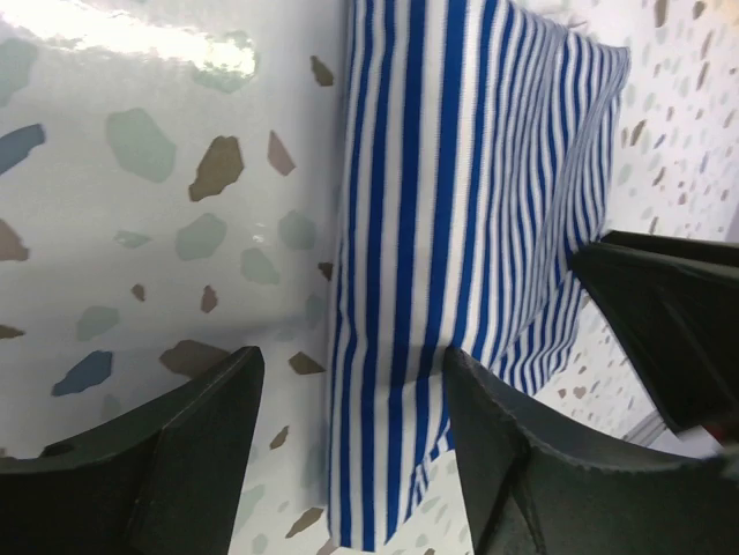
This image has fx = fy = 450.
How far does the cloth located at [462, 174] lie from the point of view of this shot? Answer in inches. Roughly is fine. 5 inches.
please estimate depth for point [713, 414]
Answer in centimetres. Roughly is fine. 16 centimetres.
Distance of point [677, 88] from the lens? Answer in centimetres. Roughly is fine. 32 centimetres.
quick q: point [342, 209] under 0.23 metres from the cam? Yes.
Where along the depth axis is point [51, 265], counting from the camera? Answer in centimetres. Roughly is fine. 11 centimetres.
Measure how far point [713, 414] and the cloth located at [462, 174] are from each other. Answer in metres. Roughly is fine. 0.13 metres.
